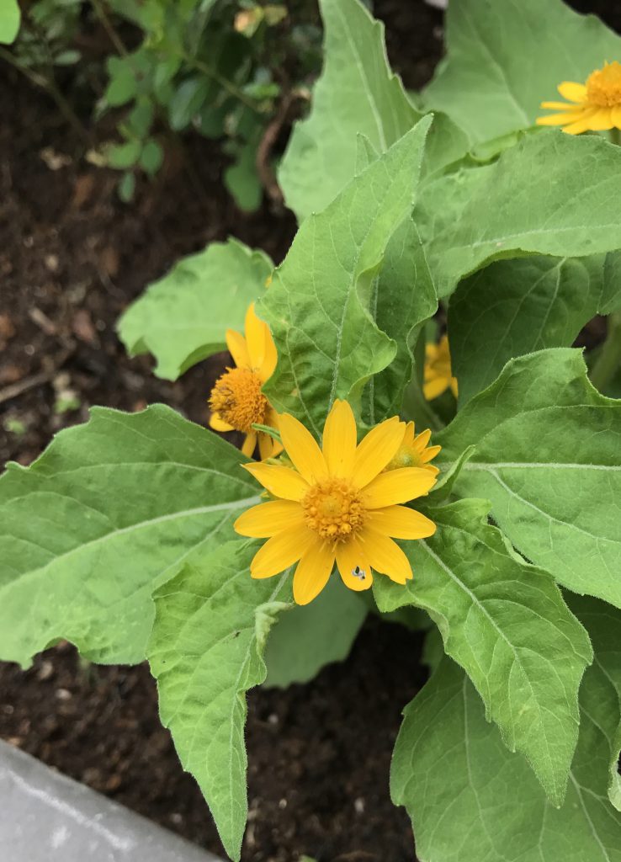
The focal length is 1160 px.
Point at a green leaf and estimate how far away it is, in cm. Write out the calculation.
Position in the image: (338, 289)
Edge pixels: (294, 413), (427, 118)
Size in pixels = √((427 - 294)² + (413 - 118)²) = 324 px
Actual size ≈ 4.7 cm
Distance = focal length · actual size / size in pixels = 1160 · 4.7 / 324 = 16.8 cm
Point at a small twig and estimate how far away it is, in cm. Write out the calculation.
Position in the image: (268, 148)
Edge pixels: (271, 199), (285, 93)
Size in pixels = √((285 - 271)² + (199 - 93)²) = 107 px
Actual size ≈ 2.4 cm
Distance = focal length · actual size / size in pixels = 1160 · 2.4 / 107 = 26.0 cm
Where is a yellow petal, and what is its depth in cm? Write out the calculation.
Position in the image: (339, 439)
Edge pixels: (339, 476), (340, 401)
Size in pixels = √((340 - 339)² + (476 - 401)²) = 75 px
Actual size ≈ 1.0 cm
Distance = focal length · actual size / size in pixels = 1160 · 1.0 / 75 = 15.5 cm
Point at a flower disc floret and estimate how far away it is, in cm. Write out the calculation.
Position in the image: (240, 399)
Edge pixels: (228, 368), (251, 433)
Size in pixels = √((251 - 228)² + (433 - 368)²) = 69 px
Actual size ≈ 1.1 cm
Distance = focal length · actual size / size in pixels = 1160 · 1.1 / 69 = 18.5 cm
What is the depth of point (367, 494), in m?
0.162
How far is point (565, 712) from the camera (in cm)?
14.8
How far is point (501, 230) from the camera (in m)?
0.173
